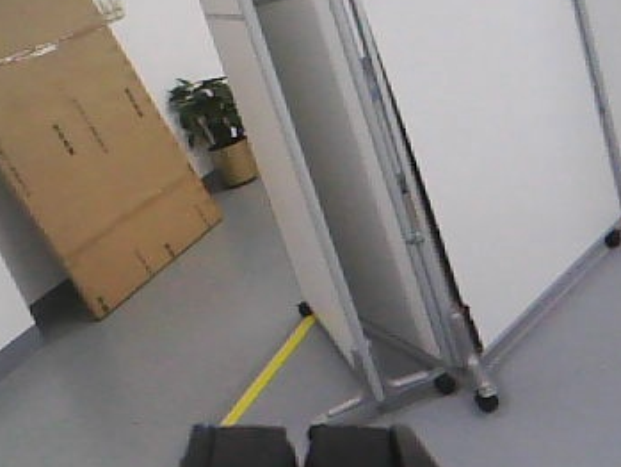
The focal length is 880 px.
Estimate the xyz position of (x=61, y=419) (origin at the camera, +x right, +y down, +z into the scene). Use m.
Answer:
(-0.836, 0.624, 2.932)

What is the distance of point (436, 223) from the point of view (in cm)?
213.0

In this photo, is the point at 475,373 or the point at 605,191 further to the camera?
the point at 605,191

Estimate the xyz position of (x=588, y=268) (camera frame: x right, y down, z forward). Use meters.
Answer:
(0.804, 0.101, 2.568)

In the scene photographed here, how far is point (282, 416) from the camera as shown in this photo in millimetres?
2324

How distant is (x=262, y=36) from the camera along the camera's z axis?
210.4cm

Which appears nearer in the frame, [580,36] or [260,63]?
[260,63]

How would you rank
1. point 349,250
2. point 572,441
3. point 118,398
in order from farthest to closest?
point 118,398 > point 349,250 > point 572,441

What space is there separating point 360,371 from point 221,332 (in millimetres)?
938

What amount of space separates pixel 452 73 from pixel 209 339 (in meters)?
1.383

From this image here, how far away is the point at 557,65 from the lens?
97.94 inches

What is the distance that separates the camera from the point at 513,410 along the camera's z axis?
2093mm

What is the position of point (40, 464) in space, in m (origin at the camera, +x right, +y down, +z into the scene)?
(-0.837, 0.714, 2.704)

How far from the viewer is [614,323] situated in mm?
2276

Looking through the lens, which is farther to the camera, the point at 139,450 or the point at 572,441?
the point at 139,450

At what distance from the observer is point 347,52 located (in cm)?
198.1

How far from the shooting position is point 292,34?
7.093 feet

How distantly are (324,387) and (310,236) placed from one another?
1.480 ft

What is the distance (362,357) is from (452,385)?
23.8 cm

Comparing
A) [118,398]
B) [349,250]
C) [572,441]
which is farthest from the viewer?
[118,398]

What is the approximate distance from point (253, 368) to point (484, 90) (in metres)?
1.136

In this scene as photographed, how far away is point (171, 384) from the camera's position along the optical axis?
9.449 feet

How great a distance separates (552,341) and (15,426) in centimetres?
182.1
